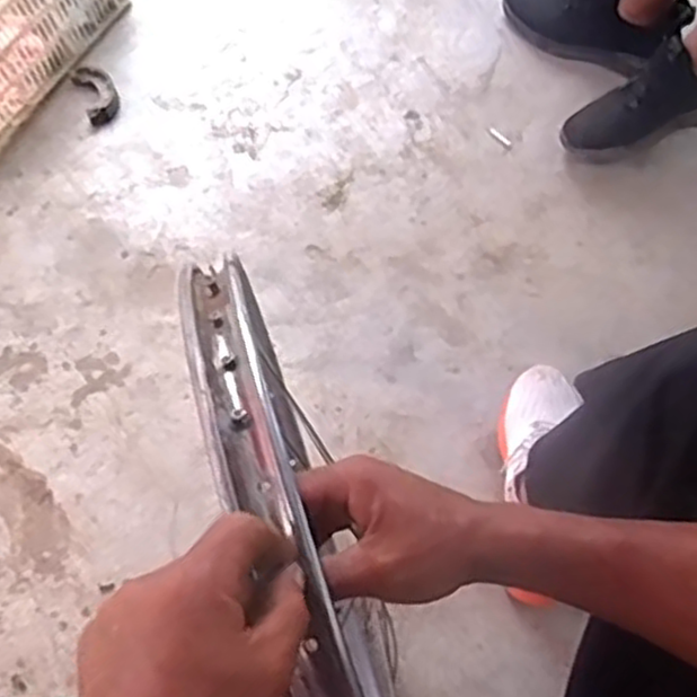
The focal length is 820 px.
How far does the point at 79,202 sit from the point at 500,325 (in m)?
0.580

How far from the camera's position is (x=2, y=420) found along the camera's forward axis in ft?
3.302

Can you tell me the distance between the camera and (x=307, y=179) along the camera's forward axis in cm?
114.6

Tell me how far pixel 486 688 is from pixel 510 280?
507mm

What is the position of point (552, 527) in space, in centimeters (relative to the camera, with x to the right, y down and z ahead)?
(10.7, 9.3, 41.6)

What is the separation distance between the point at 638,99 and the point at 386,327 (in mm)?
462

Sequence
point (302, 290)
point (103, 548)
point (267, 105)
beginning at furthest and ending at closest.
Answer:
point (267, 105) > point (302, 290) > point (103, 548)

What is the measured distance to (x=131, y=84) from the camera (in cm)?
122.6

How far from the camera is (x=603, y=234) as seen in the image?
3.578 feet

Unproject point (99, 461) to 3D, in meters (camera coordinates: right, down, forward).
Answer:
(-0.284, 0.132, 0.977)

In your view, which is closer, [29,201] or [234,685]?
[234,685]

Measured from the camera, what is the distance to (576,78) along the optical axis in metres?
1.192

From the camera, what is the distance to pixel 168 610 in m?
0.336

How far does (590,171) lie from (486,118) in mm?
169

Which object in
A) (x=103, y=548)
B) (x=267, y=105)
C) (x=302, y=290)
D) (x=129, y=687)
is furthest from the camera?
(x=267, y=105)

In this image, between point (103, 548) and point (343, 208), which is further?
point (343, 208)

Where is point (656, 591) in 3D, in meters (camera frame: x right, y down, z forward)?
(0.154, 0.122, 0.391)

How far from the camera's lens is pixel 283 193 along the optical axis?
1.134m

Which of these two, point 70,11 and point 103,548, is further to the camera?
point 70,11

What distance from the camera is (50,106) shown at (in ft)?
3.994

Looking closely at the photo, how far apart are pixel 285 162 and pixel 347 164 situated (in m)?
0.086

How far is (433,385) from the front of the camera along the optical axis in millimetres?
995

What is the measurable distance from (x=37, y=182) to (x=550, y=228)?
69.0 centimetres
